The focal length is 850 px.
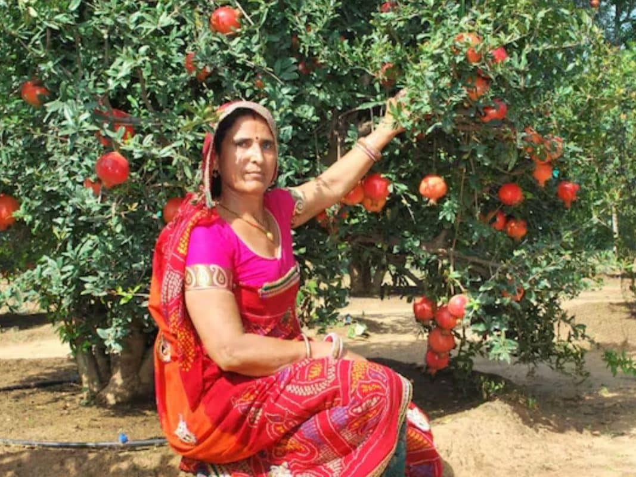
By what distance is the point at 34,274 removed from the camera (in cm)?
384

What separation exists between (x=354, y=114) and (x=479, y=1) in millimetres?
824

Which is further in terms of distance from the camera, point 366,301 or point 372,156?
point 366,301

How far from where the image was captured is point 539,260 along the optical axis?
4.23 metres

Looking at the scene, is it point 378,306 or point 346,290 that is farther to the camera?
point 378,306

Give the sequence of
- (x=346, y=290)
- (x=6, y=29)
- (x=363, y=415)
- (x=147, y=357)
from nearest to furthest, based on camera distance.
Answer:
(x=363, y=415) < (x=6, y=29) < (x=346, y=290) < (x=147, y=357)

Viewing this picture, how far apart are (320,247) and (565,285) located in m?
1.25

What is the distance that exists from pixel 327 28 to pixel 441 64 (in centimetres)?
58

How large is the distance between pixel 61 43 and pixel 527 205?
8.17ft

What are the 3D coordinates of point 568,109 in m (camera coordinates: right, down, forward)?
(1.26, -0.65, 4.27)

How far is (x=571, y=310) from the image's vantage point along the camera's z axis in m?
9.89

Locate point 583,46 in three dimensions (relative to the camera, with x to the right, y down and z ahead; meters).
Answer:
(1.25, -0.90, 3.98)

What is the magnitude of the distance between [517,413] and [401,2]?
227 centimetres

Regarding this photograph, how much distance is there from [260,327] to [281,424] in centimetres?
31

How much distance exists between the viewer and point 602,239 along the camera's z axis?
4.46 metres

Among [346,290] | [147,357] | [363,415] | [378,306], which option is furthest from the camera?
[378,306]

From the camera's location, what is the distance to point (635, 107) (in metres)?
7.08

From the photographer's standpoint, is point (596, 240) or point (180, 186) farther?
point (596, 240)

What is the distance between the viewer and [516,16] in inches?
146

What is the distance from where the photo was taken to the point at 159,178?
12.0 feet

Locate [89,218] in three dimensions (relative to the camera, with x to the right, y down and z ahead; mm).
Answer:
(-922, -81, 3454)

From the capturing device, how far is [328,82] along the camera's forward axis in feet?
13.0

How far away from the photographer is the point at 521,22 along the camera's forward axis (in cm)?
370
